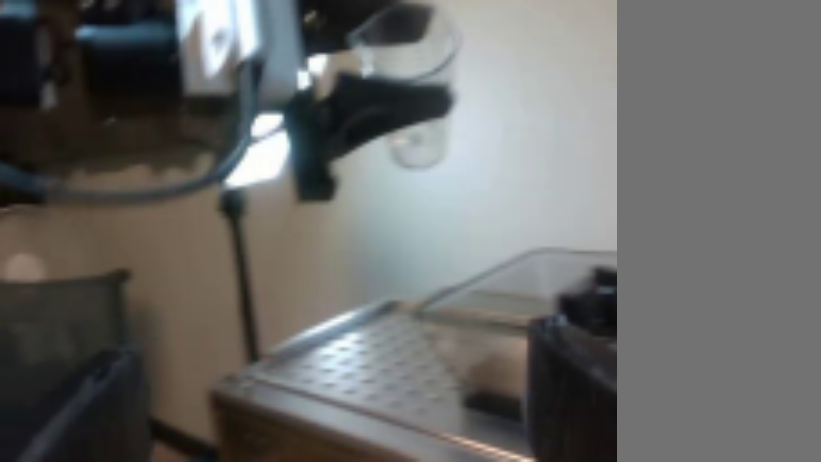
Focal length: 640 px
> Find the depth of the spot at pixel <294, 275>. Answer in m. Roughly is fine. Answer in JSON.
{"value_m": 1.63}
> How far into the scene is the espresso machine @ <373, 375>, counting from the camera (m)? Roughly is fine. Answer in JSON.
{"value_m": 0.41}
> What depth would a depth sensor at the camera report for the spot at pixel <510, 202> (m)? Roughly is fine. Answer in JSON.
{"value_m": 1.18}
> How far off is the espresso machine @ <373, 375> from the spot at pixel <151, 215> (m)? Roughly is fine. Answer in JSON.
{"value_m": 1.76}
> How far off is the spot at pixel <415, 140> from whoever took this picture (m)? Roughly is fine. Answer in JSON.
{"value_m": 0.39}
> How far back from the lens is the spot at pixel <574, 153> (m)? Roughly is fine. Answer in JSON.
{"value_m": 1.09}
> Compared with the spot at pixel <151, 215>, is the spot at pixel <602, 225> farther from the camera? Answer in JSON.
{"value": false}
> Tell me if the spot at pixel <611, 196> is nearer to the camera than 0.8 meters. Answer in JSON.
{"value": false}
